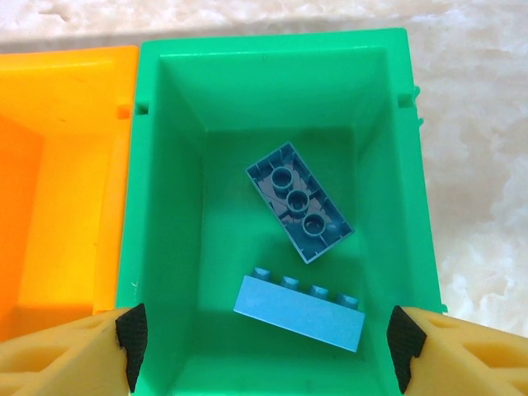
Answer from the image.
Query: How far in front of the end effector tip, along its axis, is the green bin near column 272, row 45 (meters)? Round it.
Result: 0.10m
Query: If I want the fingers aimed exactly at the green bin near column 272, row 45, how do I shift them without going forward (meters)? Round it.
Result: right: 0.00m, then up: 0.07m
